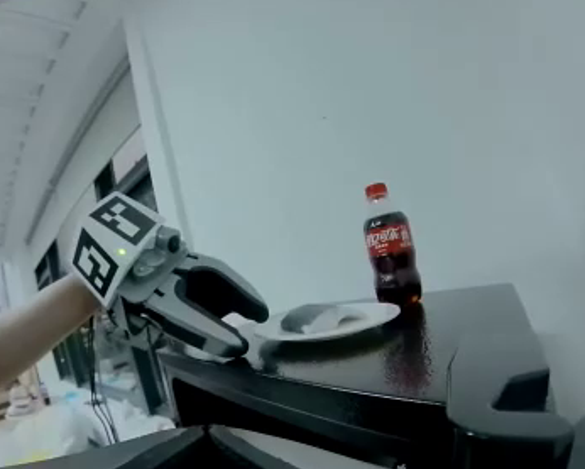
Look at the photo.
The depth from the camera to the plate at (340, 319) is 25 centimeters.
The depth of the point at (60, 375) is 209 centimeters.
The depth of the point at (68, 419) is 97 centimeters.
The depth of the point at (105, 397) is 147 centimeters.
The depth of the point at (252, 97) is 66 centimeters.
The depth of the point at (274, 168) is 63 centimeters.
